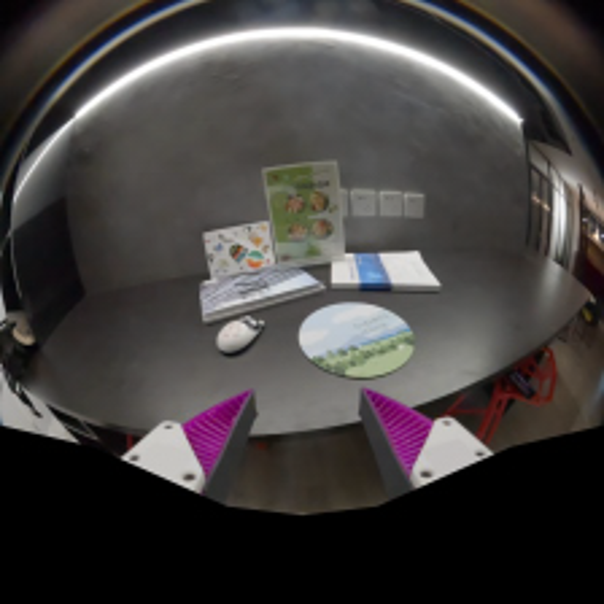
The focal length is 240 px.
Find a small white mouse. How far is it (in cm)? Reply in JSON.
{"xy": [238, 335], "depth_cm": 40.6}
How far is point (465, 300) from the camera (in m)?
0.50
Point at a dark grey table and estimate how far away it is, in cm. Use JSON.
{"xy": [163, 346], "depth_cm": 42.6}
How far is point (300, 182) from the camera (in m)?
0.61
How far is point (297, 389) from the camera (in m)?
0.33
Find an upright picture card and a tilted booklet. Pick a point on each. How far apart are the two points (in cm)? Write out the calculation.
Upright picture card: pixel (303, 208), depth ≈ 64.9 cm
Tilted booklet: pixel (254, 289), depth ≈ 60.0 cm
Difference in the image plane ≈ 26.9 cm
Depth difference = 64.9 − 60.0 = 4.9 cm
Total distance = √(difference in the image plane² + depth difference²) = √(26.9² + 4.9²) = 27.3 cm
